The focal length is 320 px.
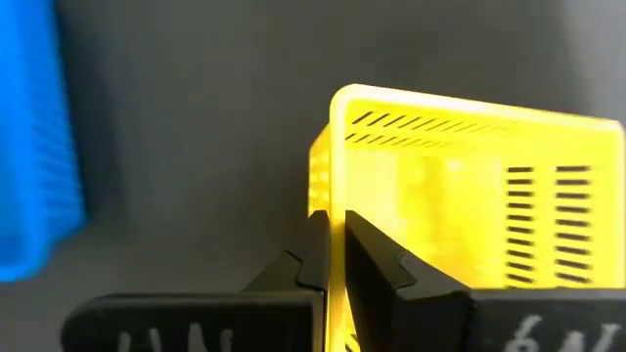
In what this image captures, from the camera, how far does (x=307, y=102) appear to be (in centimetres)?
18.3

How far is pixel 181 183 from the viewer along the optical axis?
165mm

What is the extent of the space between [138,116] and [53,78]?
0.038 m

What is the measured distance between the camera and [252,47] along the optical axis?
0.180m

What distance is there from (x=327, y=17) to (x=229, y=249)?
0.477 ft

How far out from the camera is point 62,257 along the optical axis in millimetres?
151

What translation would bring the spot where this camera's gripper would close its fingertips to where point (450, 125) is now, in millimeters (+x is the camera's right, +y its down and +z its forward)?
(48, -40, 25)

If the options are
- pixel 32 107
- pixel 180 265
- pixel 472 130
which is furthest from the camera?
pixel 180 265

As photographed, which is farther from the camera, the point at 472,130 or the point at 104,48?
the point at 104,48

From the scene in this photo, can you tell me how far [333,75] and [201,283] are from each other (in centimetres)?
13.5

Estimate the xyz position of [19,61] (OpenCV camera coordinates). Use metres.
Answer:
(-0.102, -0.040, 0.111)

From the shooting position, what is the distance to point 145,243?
15.9cm

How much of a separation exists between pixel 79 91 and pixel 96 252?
0.081 meters

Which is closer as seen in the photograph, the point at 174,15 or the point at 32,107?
the point at 32,107

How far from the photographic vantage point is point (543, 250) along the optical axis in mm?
165

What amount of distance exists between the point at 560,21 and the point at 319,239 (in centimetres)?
25.8

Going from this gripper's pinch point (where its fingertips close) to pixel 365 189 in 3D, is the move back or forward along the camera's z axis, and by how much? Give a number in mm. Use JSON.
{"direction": "forward", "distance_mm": 68}

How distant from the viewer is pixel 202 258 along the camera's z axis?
6.42 inches

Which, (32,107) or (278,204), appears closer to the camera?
(32,107)

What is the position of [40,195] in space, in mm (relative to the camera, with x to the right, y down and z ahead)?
(-96, 7, 112)

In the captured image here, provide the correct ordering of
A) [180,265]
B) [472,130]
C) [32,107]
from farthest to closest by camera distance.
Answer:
[180,265], [472,130], [32,107]

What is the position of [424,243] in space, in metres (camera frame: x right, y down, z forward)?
(0.065, 0.039, 0.184)

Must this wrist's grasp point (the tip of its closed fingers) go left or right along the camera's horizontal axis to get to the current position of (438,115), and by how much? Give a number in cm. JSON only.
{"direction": "right", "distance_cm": 3.8}

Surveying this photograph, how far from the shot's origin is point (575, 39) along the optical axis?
0.739 ft

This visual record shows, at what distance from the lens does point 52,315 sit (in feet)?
0.484

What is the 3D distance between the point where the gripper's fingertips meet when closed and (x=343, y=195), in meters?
0.017

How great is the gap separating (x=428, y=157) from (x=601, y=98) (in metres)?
0.146
